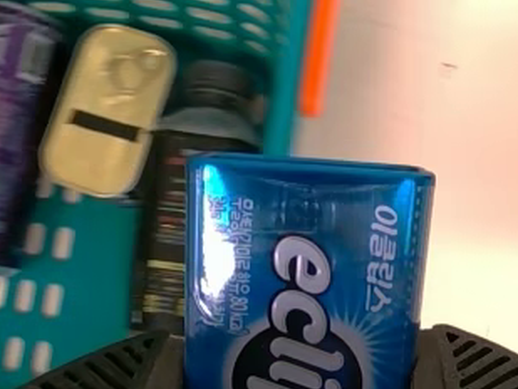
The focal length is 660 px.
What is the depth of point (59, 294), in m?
0.42
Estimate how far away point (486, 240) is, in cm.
29.4
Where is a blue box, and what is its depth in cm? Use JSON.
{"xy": [304, 248], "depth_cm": 10.5}
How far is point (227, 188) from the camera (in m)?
0.10
